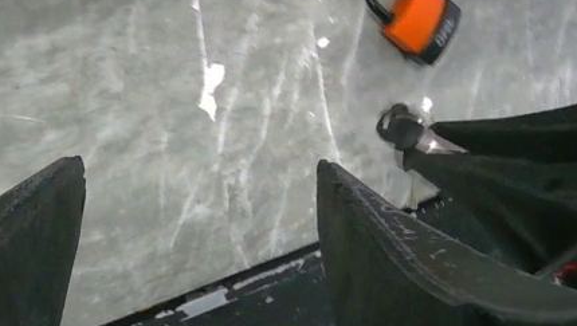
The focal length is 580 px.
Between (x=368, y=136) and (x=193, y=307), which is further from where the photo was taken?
(x=368, y=136)

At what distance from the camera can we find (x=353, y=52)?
38.7cm

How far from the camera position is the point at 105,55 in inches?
11.64

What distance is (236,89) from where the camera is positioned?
344 millimetres

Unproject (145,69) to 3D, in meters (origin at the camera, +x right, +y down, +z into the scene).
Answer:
(-0.079, -0.052, 0.309)

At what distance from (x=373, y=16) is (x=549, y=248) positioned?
0.18 metres

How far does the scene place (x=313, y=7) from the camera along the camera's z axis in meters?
0.36

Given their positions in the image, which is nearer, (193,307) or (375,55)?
(193,307)

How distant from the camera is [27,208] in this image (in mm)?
102

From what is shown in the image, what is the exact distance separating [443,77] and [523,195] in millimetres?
183

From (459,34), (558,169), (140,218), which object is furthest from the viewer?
(459,34)

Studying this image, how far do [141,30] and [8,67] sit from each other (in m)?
0.07

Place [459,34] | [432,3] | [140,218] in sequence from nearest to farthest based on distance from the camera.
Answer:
1. [140,218]
2. [432,3]
3. [459,34]

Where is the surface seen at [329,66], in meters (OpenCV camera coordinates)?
(0.026, -0.063, 0.378)

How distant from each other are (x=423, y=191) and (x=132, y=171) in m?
0.23

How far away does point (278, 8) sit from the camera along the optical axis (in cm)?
34.7

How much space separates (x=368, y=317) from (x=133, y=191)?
0.25m

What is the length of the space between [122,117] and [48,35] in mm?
59

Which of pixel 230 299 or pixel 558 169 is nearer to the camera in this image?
pixel 558 169

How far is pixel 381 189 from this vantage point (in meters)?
0.43

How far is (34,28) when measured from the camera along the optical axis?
272mm

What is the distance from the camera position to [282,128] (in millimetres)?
369

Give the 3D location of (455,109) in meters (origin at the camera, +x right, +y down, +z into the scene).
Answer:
(0.125, -0.042, 0.453)
